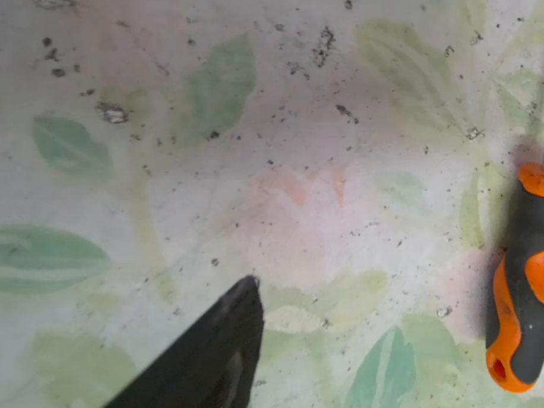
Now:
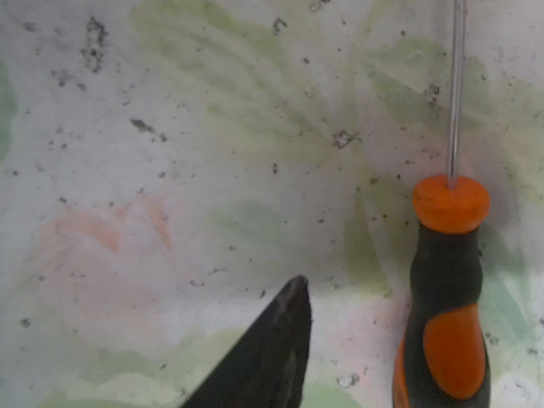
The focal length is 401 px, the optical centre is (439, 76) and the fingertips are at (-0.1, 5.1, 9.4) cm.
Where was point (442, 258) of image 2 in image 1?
[542, 215]
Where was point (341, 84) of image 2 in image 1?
[480, 95]
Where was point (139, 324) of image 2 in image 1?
[305, 265]
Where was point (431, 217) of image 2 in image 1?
[538, 187]
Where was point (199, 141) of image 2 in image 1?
[380, 126]
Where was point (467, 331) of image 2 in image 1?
out of view
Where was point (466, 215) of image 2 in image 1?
out of view
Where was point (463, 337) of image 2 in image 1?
out of view
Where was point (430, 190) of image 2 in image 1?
[531, 172]
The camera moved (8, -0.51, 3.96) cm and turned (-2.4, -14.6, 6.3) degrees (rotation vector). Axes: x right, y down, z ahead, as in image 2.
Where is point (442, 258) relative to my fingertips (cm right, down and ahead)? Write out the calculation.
Same point in image 1: (542, 215)
Lens distortion: small
With the camera's turn undone = (542, 215) rotated by (2.4, 14.6, -6.3) degrees = (675, 192)
Parallax in x = 675 - 442 = 233 px
Pixels from centre = 675 - 439 = 236 px
Depth = (focal length * move right - pixels from centre * move ahead) / parallax = (401 * 8 - 236 * 3.96) / 233 = (3208 - 934.56) / 233 = 2273.44 / 233 = 9.8 cm
Right of the camera: about 0.1 cm
Down from the camera: about 4.2 cm
Offset = (right, down, depth) - fingertips = (0.1, 4.2, 9.8) - (-0.1, 5.1, 9.4) = (0.2, -0.9, 0.4) cm
Between the fingers? maybe
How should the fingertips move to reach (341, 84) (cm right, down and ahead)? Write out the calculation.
Same point in image 1: (480, 95)
Lens distortion: small
With the camera's turn undone = (480, 95) rotated by (2.4, 14.6, -6.3) degrees = (589, 68)
Parallax in x = 589 - 341 = 248 px
Pixels from centre = 589 - 439 = 150 px
Depth = (focal length * move right - pixels from centre * move ahead) / parallax = (401 * 8 - 150 * 3.96) / 248 = (3208 - 594) / 248 = 2614 / 248 = 10.5 cm
Right of the camera = (x - centre x) * depth / focal length = (341 - 439) * 10.5 / 401 = -2.6 cm
Down from the camera = (y - centre y) * depth / focal length = (84 - 76) * 10.5 / 401 = 0.2 cm
Offset = (right, down, depth) - fingertips = (-2.6, 0.2, 10.5) - (-0.1, 5.1, 9.4) = (-2.5, -4.9, 1.1) cm
Between the fingers? no
